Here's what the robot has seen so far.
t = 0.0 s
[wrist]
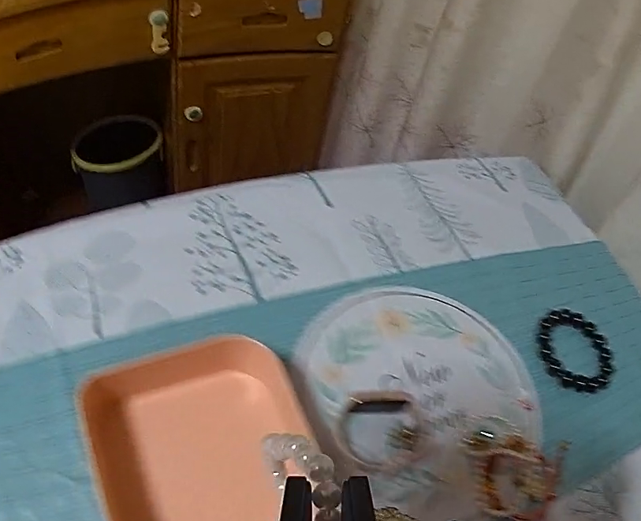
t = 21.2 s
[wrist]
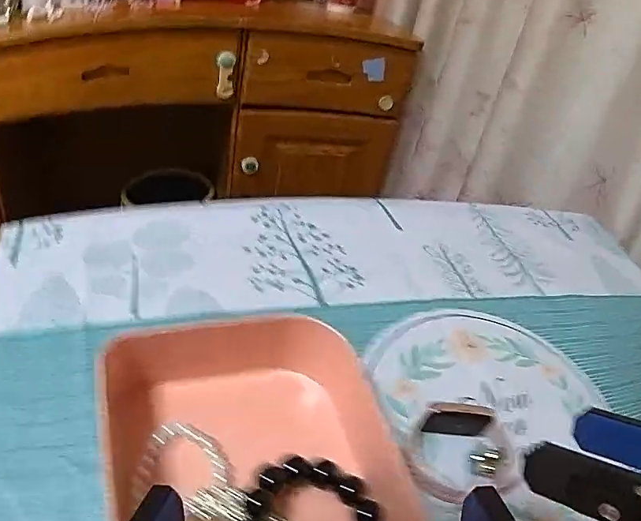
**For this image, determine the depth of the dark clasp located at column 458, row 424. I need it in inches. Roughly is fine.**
10 in

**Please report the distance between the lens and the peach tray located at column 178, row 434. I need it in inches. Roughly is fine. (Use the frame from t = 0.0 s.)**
12 in

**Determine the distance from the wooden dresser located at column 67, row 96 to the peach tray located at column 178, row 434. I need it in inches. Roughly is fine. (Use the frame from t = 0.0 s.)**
45 in

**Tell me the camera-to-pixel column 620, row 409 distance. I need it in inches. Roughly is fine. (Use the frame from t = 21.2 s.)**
12 in

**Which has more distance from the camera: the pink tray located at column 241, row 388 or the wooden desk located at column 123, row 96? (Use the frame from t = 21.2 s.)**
the wooden desk

